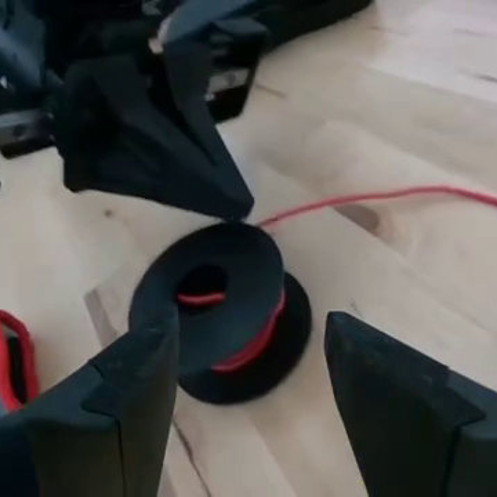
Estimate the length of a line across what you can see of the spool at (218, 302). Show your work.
Actual span ≈ 6.9 cm
Edges: (172, 246), (281, 380)
Span in the image = √((281 - 172)² + (380 - 246)²) = 173 px
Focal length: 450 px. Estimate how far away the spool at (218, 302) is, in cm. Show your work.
Depth = focal length · actual span / span in the image = 450 · 6.9 / 173 = 17.9 cm
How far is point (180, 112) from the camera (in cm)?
18.2
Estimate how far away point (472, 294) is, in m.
0.155
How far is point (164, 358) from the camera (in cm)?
8.5
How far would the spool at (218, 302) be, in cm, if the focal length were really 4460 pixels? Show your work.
Depth = focal length · actual span / span in the image = 4460 · 6.9 / 173 = 177.9 cm
